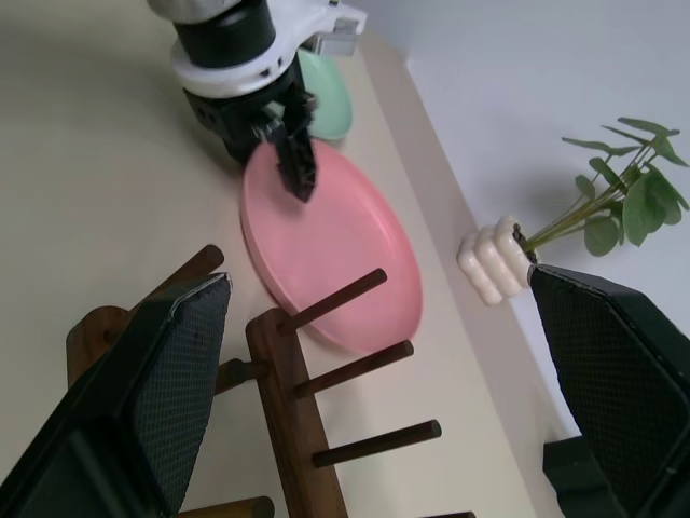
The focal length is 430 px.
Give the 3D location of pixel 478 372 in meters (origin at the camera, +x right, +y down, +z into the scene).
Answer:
(0.147, 0.119, 0.455)

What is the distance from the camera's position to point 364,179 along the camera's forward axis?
41.6 cm

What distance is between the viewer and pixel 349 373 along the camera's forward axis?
8.45 inches

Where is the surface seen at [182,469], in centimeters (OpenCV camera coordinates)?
(-2.7, 3.5, 7.2)

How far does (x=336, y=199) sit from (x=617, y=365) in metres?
0.34

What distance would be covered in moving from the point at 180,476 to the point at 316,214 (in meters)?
0.30

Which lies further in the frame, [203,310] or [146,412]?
[203,310]

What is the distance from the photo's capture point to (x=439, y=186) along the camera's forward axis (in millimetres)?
628

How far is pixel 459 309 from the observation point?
19.47 inches

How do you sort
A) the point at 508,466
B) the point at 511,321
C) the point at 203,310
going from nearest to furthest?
1. the point at 203,310
2. the point at 508,466
3. the point at 511,321

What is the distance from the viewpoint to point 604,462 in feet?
0.24

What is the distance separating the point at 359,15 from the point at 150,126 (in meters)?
0.15

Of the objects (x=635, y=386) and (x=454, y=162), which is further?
(x=454, y=162)

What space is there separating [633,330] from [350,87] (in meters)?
0.53

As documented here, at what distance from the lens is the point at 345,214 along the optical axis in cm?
39.7

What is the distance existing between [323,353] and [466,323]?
25.1 cm

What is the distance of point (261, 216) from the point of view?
29.9cm

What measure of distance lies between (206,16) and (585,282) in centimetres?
19.0

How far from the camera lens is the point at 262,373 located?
9.07 inches

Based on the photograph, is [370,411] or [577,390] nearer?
[577,390]

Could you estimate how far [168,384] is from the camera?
0.07 m

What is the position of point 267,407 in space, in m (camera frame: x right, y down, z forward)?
(-0.039, 0.078, 0.228)

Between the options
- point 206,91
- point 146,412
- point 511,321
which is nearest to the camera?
point 146,412
